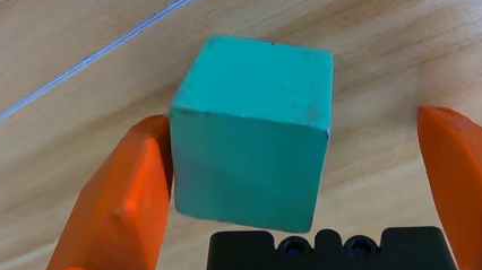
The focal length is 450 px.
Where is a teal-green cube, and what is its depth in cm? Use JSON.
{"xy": [252, 102], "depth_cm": 11.3}
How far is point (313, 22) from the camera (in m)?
0.136
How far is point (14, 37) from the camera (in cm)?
15.3
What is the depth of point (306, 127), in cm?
10.7
